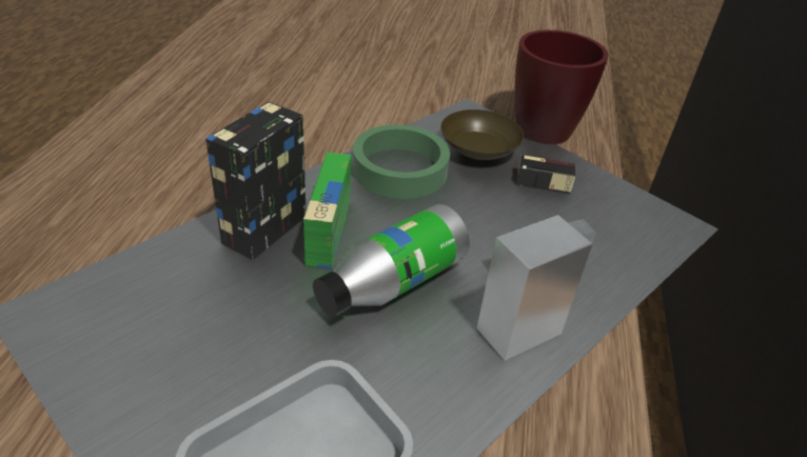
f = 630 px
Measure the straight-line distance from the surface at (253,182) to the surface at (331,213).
63 mm

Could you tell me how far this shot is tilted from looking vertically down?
50°

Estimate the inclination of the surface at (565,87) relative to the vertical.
4°

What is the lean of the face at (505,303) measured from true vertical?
0°

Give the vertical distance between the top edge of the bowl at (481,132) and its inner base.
18 mm

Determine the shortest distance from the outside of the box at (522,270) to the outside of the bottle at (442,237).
50 mm

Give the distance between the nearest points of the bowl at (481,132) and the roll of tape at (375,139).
5 mm

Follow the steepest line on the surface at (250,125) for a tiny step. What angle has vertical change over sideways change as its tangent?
0°

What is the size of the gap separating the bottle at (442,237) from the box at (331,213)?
17 mm

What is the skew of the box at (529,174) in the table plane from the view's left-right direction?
11°

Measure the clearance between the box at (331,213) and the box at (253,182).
13 mm

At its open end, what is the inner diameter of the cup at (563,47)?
81 mm

